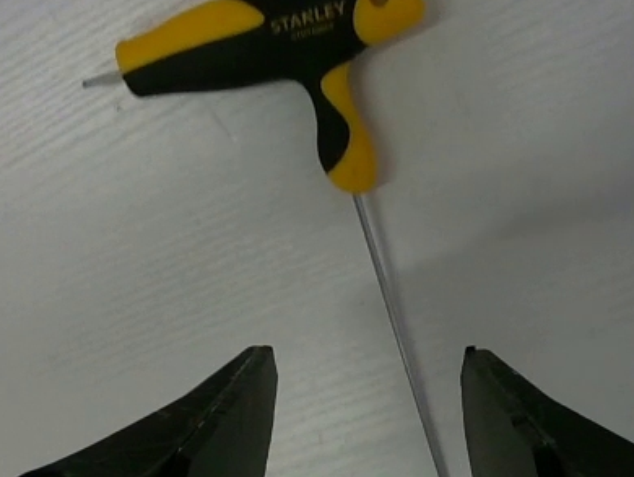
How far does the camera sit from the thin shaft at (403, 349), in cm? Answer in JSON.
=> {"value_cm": 18.7}
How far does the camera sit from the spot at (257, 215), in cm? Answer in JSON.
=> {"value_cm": 18.3}
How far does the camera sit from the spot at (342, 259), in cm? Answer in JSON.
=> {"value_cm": 18.2}
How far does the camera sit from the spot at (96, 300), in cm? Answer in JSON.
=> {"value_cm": 19.8}
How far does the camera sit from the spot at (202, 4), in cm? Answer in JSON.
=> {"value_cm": 16.2}
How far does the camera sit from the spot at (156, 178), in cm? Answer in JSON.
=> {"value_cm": 18.5}
